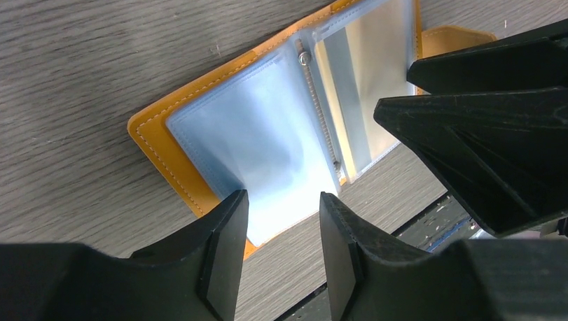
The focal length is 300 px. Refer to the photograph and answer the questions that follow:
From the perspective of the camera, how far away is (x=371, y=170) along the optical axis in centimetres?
21.2

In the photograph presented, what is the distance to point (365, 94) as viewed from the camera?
0.534 feet

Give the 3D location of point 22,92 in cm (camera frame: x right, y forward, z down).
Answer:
(-8.3, 9.6, -2.1)

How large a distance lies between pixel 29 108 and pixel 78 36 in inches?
1.11

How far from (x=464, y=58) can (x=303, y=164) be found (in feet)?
0.313

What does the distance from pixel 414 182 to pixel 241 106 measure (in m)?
0.181

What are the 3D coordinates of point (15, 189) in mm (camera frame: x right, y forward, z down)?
(-94, 105, 10)

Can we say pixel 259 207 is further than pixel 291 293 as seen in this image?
No

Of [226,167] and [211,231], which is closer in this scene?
[211,231]

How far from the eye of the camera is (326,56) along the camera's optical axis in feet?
0.459

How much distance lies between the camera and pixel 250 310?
0.205 m

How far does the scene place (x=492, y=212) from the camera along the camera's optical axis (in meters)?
0.129

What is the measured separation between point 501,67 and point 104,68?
167 mm

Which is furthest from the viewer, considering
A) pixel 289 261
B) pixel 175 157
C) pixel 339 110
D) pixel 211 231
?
pixel 289 261

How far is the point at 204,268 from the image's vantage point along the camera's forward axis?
0.072 m

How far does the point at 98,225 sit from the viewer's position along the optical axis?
0.126m

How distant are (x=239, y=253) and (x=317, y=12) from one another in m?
0.109

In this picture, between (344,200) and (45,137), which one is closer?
(45,137)

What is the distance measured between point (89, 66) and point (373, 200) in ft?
0.639

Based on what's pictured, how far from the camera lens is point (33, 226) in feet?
0.371

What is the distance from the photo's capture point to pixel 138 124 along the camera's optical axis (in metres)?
0.113

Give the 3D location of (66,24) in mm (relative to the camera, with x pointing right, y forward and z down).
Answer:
(-68, 94, -42)

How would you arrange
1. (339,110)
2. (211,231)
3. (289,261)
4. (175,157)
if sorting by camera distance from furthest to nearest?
1. (289,261)
2. (339,110)
3. (175,157)
4. (211,231)
